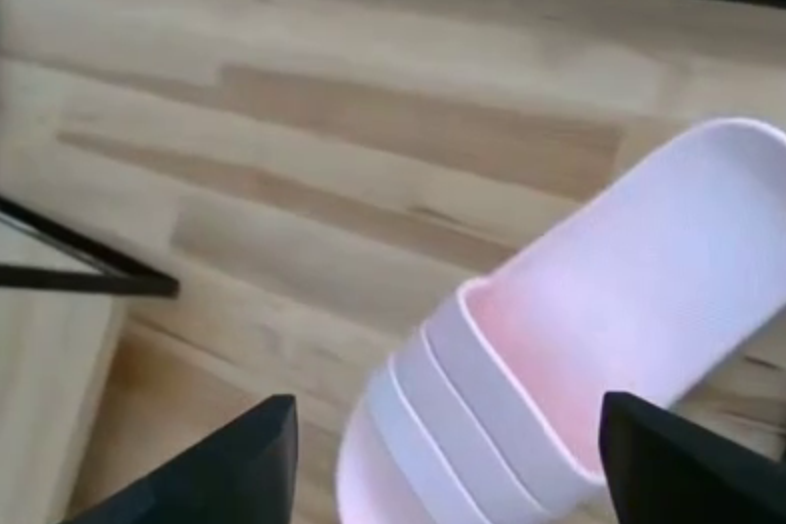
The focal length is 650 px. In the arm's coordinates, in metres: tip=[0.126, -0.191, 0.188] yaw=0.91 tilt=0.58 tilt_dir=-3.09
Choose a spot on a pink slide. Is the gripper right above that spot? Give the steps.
Pink slide: pixel (583, 359)
Spot straight below the gripper: (591, 381)
Offset right in the picture ~ -0.003 m
Offset up in the picture ~ 0.009 m
Picture right, in the arm's axes = (cos(yaw), sin(yaw)) = (cos(0.91), sin(0.91)) = (0.614, 0.790)
Picture up, in the arm's axes = (-sin(yaw), cos(yaw)) = (-0.790, 0.614)
Move = offset right * picture right + offset up * picture up = -0.003 * (0.614, 0.790) + 0.009 * (-0.790, 0.614) = (-0.009, 0.003) m
Target = tip + move = (0.126, -0.191) + (-0.009, 0.003) = (0.117, -0.188) m
Length of the move = sqrt((-0.009)**2 + 0.003**2) = 0.009 m
Lined up (within 0.02 m)? 0.009 < 0.02, so yes
